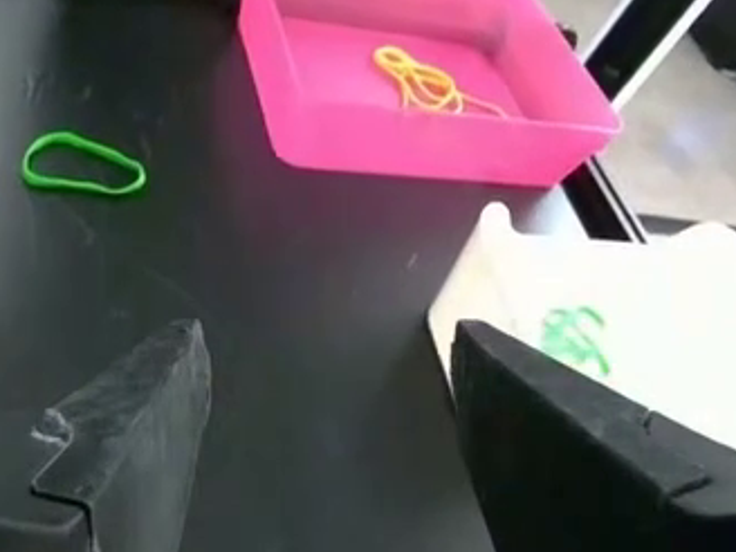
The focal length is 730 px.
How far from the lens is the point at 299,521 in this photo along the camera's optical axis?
13.23 inches

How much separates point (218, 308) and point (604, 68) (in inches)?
67.34

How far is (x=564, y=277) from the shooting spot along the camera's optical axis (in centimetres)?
46.4

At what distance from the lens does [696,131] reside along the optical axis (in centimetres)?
265.1

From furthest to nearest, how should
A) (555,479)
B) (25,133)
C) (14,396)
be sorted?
(25,133)
(14,396)
(555,479)

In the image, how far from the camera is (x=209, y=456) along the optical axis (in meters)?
0.335

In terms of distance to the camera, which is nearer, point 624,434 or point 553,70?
point 624,434

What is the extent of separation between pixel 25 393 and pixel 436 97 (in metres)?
0.390

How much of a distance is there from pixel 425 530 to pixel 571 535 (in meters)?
0.296

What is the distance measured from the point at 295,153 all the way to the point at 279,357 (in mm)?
148

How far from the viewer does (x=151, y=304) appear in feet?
1.217

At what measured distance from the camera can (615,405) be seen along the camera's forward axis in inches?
3.28

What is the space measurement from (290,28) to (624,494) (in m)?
0.556

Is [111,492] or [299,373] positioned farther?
[299,373]

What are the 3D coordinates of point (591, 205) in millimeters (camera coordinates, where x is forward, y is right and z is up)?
(576, 167, 55)

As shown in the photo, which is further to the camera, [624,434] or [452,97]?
[452,97]

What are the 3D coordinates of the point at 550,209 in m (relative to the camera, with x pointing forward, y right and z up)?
(0.562, 0.134, 0.050)

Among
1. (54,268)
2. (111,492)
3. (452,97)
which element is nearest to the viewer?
(111,492)

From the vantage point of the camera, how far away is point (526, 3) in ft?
2.048

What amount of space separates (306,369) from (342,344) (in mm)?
29

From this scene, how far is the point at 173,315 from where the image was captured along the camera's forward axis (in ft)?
1.222

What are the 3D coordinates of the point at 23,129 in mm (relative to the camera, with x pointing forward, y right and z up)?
(404, -203, 87)

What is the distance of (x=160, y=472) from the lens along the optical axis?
76 millimetres
